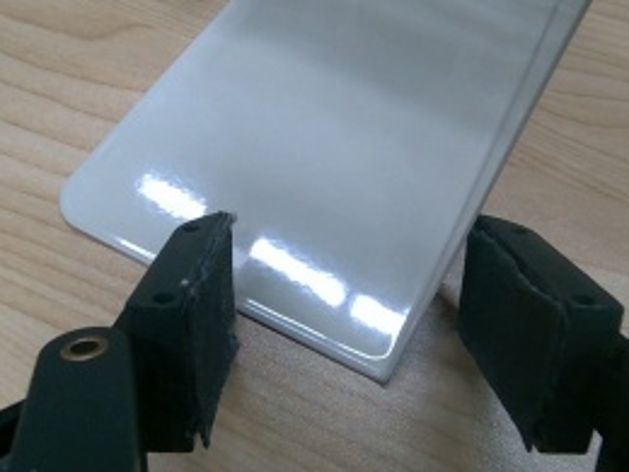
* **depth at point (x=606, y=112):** 14 cm
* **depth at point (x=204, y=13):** 16 cm
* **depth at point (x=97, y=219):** 12 cm
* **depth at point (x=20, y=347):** 10 cm
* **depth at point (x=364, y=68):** 14 cm
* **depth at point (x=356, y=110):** 14 cm
